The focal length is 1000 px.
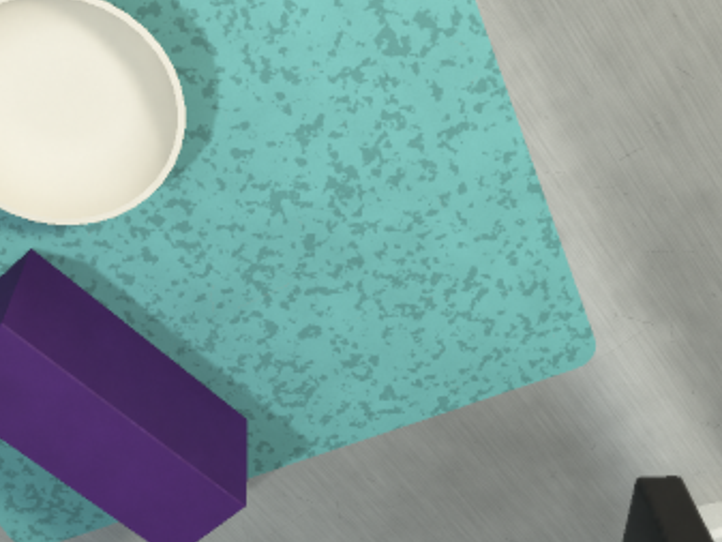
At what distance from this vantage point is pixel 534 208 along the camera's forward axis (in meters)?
0.474

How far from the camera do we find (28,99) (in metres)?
0.418

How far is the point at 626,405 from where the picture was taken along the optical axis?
21.39 inches

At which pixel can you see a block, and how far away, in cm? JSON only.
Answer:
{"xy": [97, 405], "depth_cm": 43.7}

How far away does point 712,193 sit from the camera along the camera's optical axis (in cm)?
47.8

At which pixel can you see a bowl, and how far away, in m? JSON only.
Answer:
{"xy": [56, 106], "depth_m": 0.421}

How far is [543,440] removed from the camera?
55.2 centimetres

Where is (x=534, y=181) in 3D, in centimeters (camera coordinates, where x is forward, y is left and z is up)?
(46.6, -7.9, 4.2)

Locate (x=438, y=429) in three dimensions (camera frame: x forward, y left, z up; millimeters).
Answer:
(542, -40, -83)

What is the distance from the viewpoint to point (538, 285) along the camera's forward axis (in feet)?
1.633

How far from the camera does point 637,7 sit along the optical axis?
426 mm

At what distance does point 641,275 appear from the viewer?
500 mm
